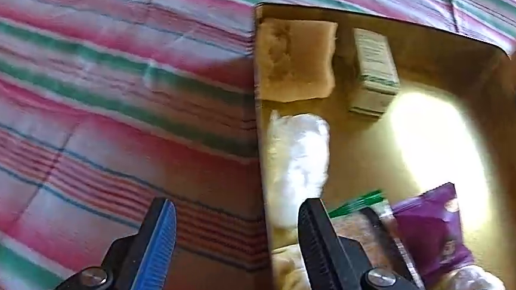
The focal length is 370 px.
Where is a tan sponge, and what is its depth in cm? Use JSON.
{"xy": [297, 63], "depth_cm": 26.4}
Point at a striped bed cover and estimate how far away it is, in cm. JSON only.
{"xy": [36, 27], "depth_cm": 30.6}
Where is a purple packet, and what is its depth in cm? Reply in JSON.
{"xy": [428, 224], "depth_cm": 18.8}
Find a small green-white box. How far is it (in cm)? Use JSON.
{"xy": [371, 69], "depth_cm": 26.5}
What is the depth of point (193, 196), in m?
0.23
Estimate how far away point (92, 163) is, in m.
0.23
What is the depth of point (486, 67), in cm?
32.5
